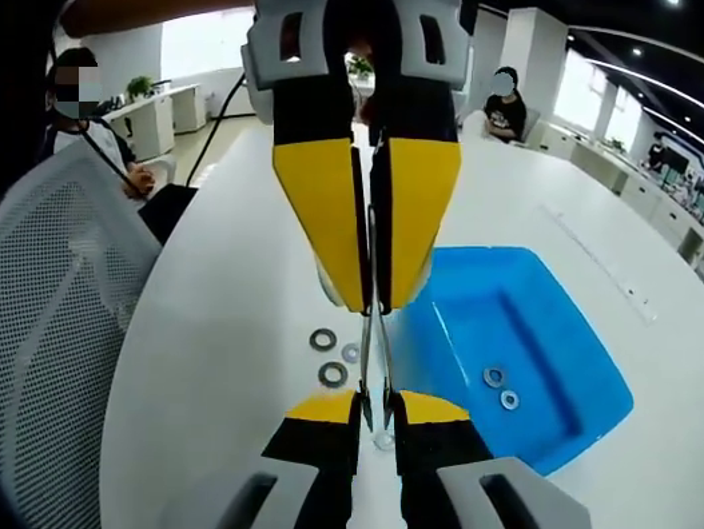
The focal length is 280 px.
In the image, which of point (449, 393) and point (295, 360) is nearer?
point (449, 393)

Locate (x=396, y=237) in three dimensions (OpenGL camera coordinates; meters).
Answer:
(0.011, 0.007, -0.073)

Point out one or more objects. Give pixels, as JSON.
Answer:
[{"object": "tweezers", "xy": [366, 353]}]

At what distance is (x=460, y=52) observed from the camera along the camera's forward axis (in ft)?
0.231

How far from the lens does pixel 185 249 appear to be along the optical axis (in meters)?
0.264

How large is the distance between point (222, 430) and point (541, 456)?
20.4cm

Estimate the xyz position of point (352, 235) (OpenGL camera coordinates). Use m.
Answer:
(0.000, 0.007, -0.072)

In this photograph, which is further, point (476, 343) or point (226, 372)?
point (476, 343)

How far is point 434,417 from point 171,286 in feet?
0.797

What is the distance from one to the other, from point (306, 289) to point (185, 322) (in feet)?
0.352

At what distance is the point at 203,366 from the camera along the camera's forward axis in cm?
17.0

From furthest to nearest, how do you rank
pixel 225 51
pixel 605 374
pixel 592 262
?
pixel 225 51
pixel 592 262
pixel 605 374

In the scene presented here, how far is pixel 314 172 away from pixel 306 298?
168 millimetres

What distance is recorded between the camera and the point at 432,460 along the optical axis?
0.060 m

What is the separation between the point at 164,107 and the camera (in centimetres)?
242.8

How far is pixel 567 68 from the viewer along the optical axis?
277.7cm

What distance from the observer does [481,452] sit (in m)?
0.059

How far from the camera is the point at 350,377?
0.578 feet
